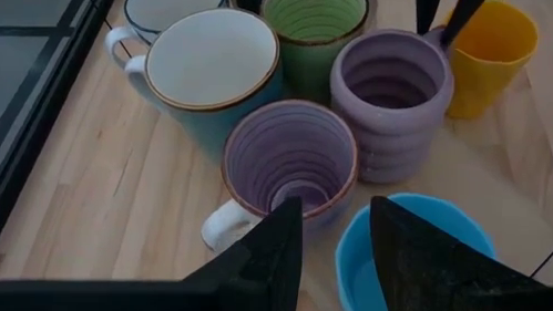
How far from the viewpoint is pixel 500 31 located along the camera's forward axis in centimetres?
34.6

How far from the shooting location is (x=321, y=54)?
269mm

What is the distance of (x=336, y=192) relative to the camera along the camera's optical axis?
290mm

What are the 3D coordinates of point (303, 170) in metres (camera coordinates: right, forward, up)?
(0.023, 0.299, -0.013)

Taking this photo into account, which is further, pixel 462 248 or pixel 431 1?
pixel 431 1

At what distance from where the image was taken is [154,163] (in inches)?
15.82

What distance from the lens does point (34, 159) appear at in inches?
16.69

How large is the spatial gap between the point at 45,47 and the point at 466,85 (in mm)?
2052

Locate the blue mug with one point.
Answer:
(360, 272)

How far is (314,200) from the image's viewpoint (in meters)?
0.31

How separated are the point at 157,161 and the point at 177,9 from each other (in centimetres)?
16.2

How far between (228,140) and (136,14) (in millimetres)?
155

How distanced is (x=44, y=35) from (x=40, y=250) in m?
1.91

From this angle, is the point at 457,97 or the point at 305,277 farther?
the point at 457,97

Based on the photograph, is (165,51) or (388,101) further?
(388,101)

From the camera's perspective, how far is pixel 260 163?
267 millimetres

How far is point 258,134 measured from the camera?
0.25 meters

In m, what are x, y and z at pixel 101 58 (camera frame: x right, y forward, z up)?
(-0.232, 0.499, 0.130)
